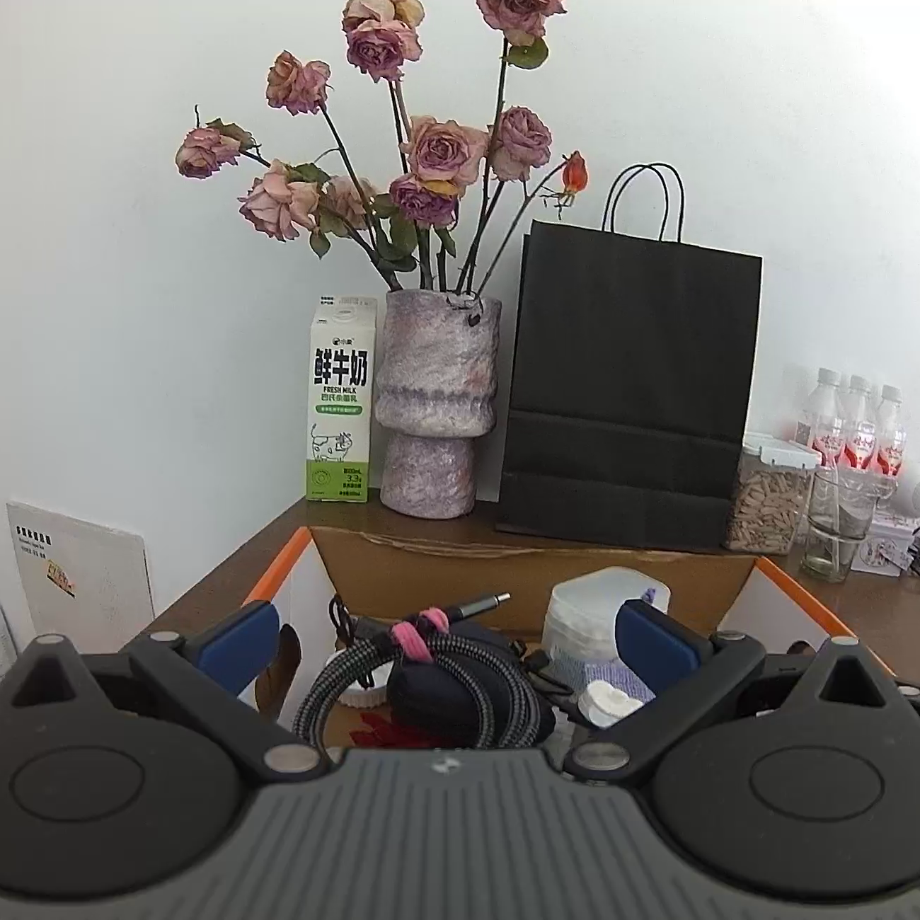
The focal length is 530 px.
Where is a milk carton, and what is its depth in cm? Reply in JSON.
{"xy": [340, 410], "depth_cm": 58.3}
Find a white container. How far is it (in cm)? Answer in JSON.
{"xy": [776, 470], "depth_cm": 51.2}
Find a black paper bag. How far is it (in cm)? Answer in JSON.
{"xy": [635, 340], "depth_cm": 50.9}
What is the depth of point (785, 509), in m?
0.52
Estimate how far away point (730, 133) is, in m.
0.51
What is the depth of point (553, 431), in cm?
53.8
